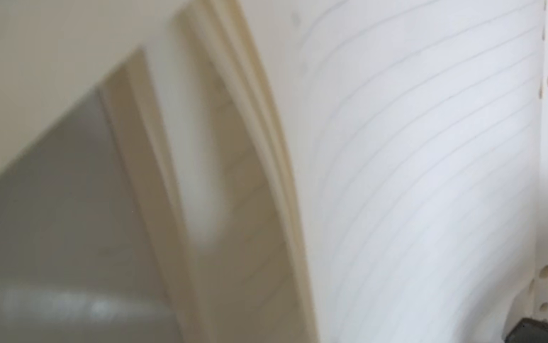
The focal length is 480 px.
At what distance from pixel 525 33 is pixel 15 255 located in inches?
5.84

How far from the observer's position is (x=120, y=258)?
0.09 metres

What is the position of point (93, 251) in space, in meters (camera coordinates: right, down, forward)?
(-0.028, 0.012, 0.082)

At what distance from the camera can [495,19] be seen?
0.13 meters

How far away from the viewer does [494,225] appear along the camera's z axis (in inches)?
6.29

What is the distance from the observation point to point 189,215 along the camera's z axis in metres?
0.09

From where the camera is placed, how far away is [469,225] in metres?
0.15

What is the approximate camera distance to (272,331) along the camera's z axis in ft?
0.36

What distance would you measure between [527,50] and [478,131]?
0.119ft

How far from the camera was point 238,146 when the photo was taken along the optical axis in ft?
0.29

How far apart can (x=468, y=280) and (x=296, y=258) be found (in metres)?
0.08

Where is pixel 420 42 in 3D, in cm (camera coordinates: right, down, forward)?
(3.6, -3.0, 11.1)

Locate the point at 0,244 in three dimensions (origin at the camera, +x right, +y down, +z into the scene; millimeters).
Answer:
(-38, 9, 73)

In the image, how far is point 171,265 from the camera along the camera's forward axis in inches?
3.55

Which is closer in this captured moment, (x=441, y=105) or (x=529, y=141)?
(x=441, y=105)

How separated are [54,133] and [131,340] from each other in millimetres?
38

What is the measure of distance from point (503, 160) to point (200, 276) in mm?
112

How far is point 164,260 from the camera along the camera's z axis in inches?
3.52
